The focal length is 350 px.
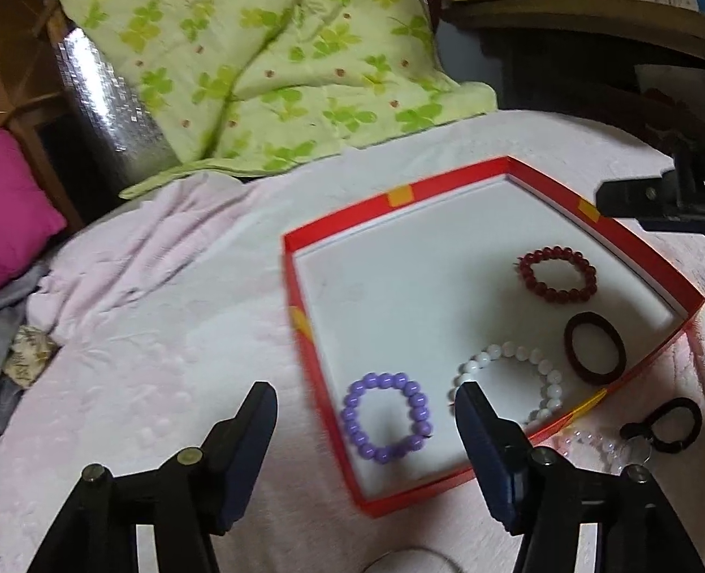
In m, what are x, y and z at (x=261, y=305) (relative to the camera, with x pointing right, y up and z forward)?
(-0.084, -0.017, 0.313)

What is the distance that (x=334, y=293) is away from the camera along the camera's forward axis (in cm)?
28.8

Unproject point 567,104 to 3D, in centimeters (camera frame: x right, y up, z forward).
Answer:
(63.0, 54.8, 77.7)

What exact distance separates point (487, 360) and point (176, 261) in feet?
1.443

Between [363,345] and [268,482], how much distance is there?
0.373ft

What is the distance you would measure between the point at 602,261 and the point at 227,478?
0.965 ft

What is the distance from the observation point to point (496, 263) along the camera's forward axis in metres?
0.262

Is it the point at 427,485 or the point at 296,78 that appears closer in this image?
the point at 427,485

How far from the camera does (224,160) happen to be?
62.1cm

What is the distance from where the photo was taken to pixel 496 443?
7.8 cm

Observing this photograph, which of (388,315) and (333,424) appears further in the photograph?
(388,315)

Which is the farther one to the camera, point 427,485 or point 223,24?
point 223,24

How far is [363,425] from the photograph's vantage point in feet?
0.636

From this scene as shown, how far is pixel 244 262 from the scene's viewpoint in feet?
1.271

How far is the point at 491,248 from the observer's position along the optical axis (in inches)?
10.89

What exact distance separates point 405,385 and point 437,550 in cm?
10.0

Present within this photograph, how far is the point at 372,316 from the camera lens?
257 millimetres

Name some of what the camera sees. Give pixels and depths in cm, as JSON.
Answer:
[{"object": "red tray", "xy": [640, 250], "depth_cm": 20.4}]
